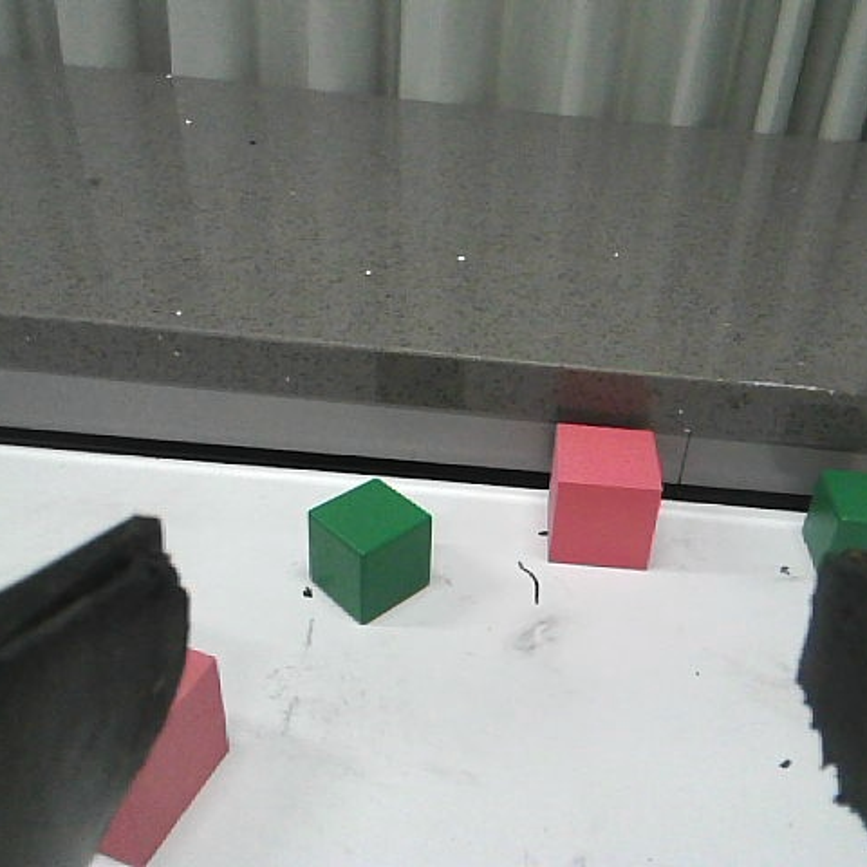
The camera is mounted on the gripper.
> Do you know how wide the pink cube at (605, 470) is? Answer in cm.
About 6.1 cm
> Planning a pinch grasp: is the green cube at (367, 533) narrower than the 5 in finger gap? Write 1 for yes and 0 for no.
1
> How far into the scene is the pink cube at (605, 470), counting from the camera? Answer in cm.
About 50.2 cm
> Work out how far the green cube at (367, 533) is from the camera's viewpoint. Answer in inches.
About 18.0 in
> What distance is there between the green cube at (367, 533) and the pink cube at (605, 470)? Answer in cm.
About 13.8 cm
